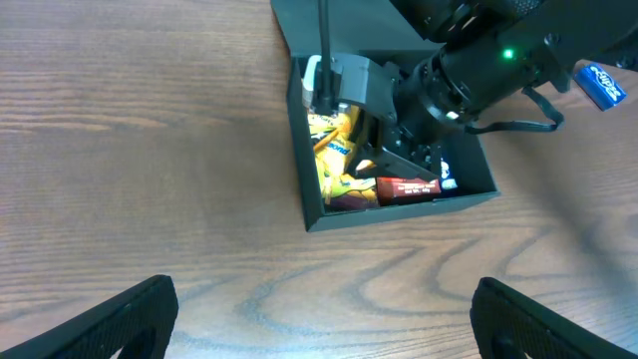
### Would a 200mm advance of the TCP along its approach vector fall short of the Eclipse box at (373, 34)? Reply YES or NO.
YES

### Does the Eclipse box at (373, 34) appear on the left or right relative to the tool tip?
I'd say right.

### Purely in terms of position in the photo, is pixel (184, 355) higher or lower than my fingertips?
In the photo, pixel (184, 355) appears lower than the fingertips.

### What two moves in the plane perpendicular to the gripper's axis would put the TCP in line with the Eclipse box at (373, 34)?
The gripper should go 65mm right and 58mm up.

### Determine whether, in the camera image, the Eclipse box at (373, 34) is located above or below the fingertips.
In the camera image, the Eclipse box at (373, 34) is above the fingertips.

